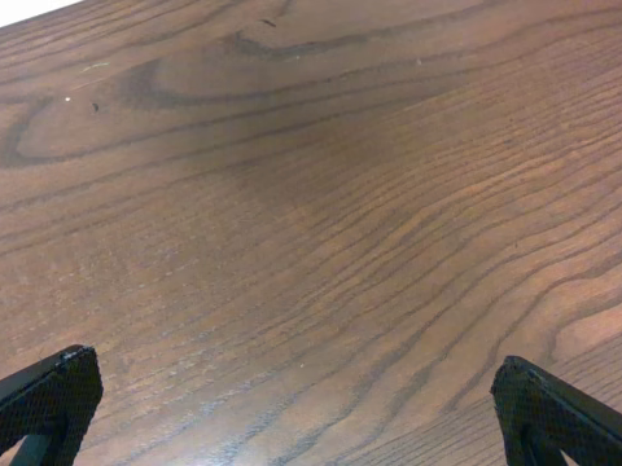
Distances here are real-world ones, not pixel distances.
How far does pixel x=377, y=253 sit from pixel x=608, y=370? About 16 cm
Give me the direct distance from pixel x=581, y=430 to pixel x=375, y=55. About 28 cm
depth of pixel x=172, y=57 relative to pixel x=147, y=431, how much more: About 4 cm
